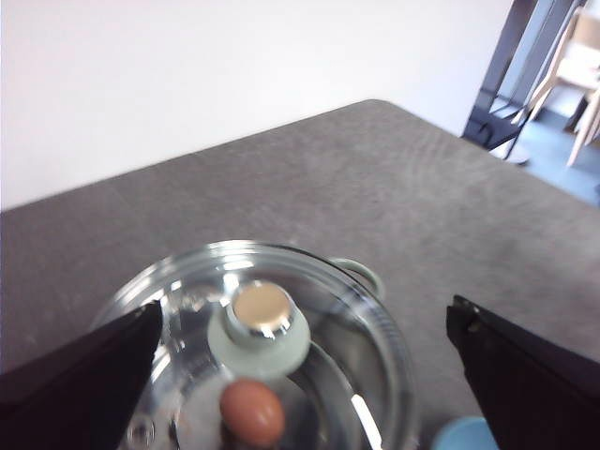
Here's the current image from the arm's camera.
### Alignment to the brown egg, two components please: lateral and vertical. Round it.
Shift 4 cm left and 19 cm down.

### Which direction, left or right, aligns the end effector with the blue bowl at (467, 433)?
That's right.

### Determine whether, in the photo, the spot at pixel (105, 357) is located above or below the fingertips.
In the photo, the spot at pixel (105, 357) is below the fingertips.

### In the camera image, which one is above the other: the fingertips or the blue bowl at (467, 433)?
The fingertips appear above the blue bowl at (467, 433) in the camera image.

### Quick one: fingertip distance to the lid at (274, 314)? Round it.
It's 16 cm.

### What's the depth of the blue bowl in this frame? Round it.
It's roughly 37 cm from the lens.

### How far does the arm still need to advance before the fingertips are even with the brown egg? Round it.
Approx. 15 cm.

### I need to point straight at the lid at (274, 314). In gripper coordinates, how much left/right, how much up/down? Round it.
Move 2 cm left and 9 cm down.

